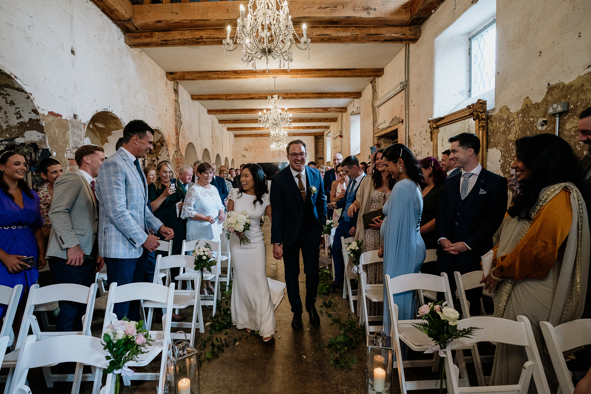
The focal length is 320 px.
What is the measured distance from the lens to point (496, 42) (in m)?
4.10

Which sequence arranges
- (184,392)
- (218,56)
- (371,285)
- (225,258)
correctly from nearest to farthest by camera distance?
(184,392) < (371,285) < (225,258) < (218,56)

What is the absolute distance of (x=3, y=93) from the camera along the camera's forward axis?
3.69 meters

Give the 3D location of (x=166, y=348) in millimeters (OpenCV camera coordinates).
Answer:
(-809, 954, 1991)

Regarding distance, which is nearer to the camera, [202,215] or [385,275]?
[385,275]

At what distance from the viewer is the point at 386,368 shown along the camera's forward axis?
2.27 metres

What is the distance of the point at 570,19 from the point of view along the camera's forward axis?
2985 millimetres

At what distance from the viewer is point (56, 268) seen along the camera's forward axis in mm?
2673

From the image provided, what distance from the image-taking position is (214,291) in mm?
4194

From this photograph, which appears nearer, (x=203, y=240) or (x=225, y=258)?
(x=203, y=240)

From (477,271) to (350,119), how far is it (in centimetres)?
1062

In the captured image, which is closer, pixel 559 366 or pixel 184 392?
pixel 559 366

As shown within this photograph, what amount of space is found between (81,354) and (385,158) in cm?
255

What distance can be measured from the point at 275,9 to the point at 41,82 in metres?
3.05

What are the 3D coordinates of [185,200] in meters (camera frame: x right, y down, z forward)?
(-1.53, 0.05, 4.45)

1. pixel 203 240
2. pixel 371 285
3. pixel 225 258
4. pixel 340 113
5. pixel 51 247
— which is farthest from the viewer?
pixel 340 113

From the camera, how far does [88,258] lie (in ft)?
9.14

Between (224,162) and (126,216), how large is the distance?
14446mm

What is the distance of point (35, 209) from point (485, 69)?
6241 mm

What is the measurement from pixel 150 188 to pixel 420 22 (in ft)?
18.5

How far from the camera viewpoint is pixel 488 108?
4.41 m

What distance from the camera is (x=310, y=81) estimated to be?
941 cm

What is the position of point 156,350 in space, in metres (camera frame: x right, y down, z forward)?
(-0.89, 0.98, 2.02)
